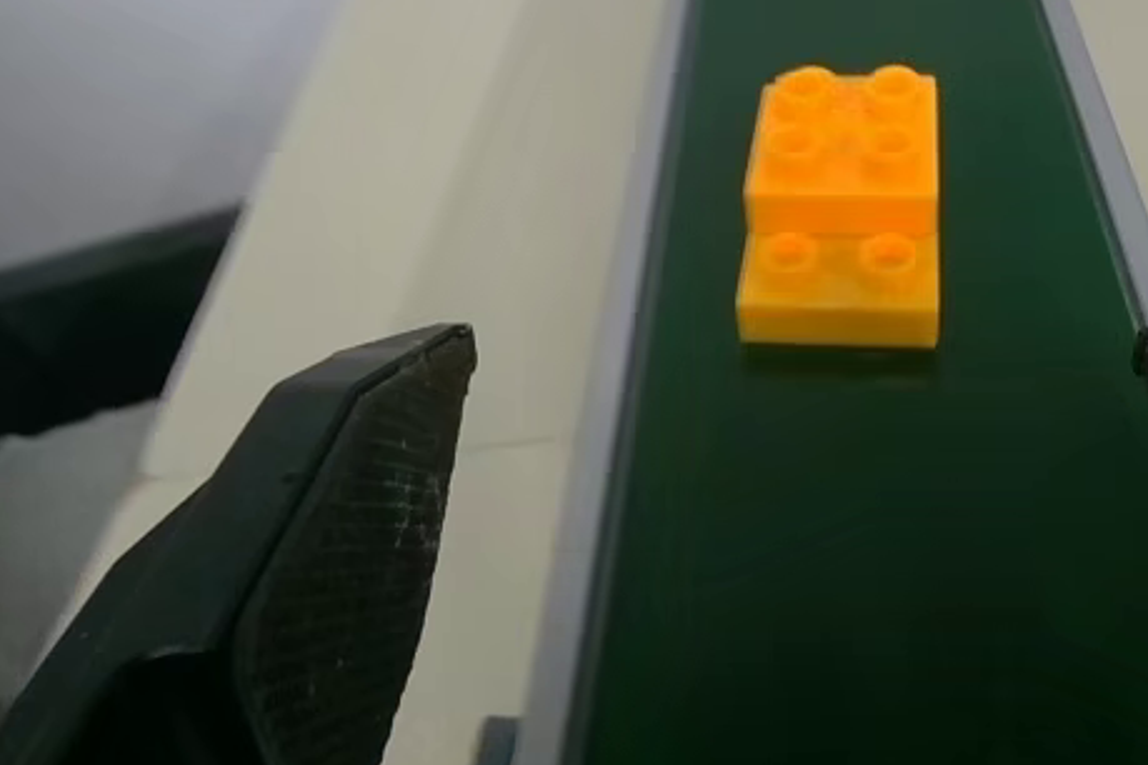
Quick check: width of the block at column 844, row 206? about 1.1 inches
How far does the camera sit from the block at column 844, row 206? about 5.7 inches
